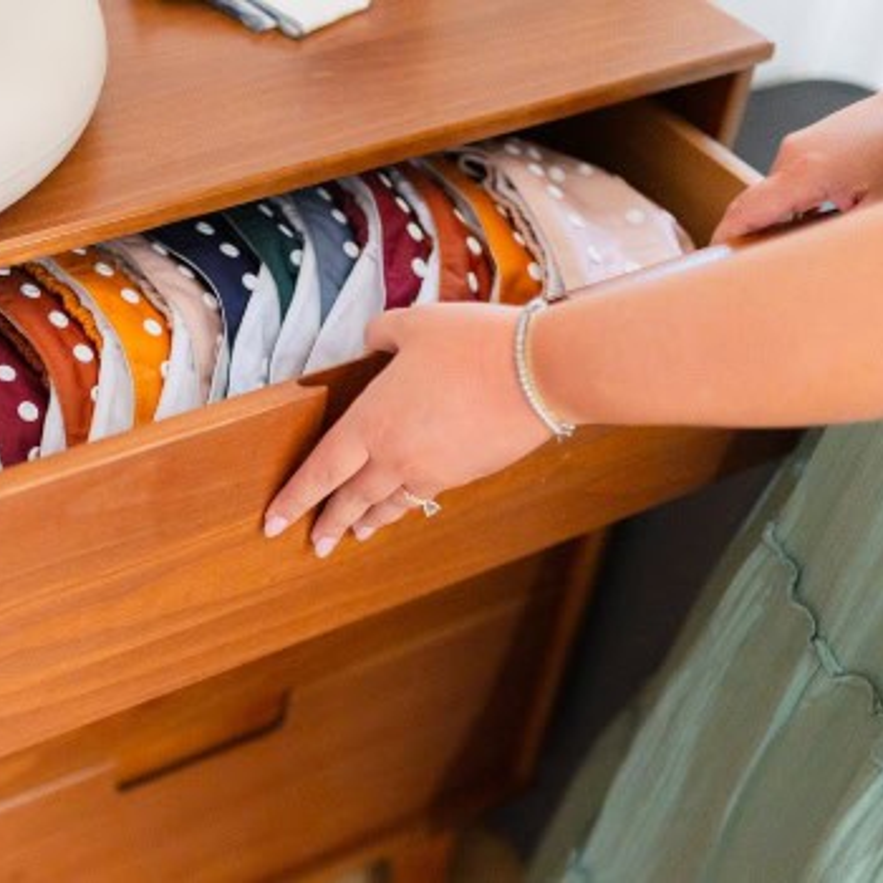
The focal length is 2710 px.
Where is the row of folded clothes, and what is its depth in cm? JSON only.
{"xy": [203, 314], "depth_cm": 139.6}
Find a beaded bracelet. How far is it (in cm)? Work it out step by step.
Location: (531, 374)
Opposite edges: (523, 306), (556, 440)
Apparent size = sqrt((556 - 523)^2 + (440 - 306)^2) = 138 px
True size: about 6.0 cm
Depth = focal length * true size / apparent size = 2710 * 6.0 / 138 = 117.8 cm
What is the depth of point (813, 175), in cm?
137.0
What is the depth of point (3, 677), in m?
1.26
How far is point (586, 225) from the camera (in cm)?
147.6
